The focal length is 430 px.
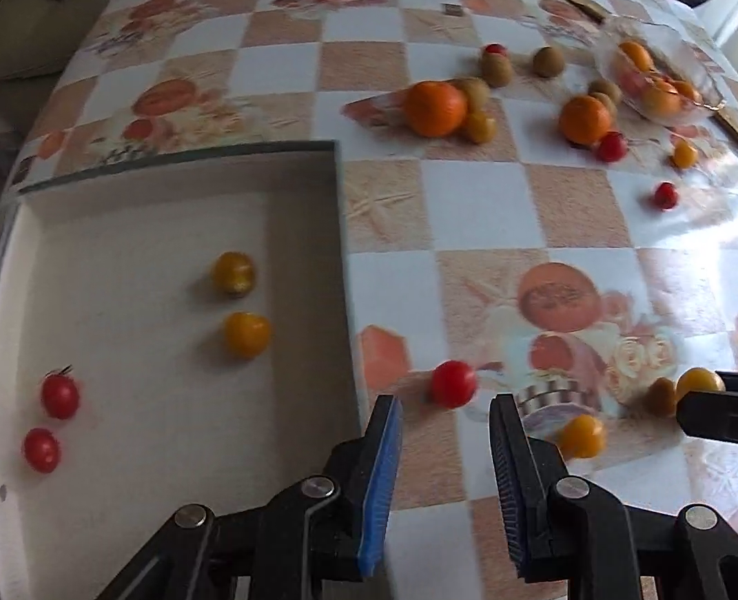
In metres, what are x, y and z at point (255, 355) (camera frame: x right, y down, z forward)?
(-0.051, 0.025, 0.185)

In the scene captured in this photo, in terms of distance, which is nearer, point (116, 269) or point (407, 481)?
point (407, 481)

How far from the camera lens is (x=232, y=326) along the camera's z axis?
179 millimetres

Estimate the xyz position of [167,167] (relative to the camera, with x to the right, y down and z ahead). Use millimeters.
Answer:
(-111, -69, 204)

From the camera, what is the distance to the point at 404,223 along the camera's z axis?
0.228 metres

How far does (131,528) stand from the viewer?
0.157 m

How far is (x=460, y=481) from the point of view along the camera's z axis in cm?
17.9

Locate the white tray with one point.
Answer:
[331, 254]

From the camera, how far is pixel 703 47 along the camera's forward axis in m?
0.352

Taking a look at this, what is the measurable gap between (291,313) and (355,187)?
8.3cm

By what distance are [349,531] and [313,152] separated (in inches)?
7.14

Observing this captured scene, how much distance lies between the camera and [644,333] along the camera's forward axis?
0.682ft

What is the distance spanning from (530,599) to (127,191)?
30.1cm

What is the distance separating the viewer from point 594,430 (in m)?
0.168

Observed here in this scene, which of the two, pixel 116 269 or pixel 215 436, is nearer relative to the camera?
pixel 215 436

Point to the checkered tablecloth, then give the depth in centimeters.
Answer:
(483, 199), 23.7 centimeters

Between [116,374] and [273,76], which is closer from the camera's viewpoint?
[116,374]

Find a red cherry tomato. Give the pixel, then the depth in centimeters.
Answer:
(453, 384), 18.1 centimeters

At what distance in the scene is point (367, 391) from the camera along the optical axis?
0.193 m

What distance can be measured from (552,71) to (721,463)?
31.0cm
